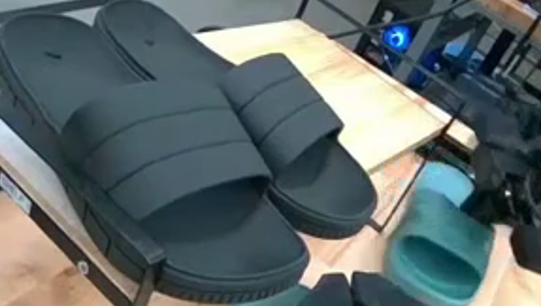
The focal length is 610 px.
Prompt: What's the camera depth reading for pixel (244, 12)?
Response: Around 322.0 centimeters.

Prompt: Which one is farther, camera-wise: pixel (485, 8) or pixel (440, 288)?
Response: Pixel (485, 8).

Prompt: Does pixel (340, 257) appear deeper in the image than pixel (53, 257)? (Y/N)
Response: Y.

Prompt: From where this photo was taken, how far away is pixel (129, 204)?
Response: Around 29.2 centimeters.

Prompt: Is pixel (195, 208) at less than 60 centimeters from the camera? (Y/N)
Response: Y.

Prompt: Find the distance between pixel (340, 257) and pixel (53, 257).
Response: Around 27.6 centimeters.

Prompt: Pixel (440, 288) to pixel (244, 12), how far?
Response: Around 277.4 centimeters.

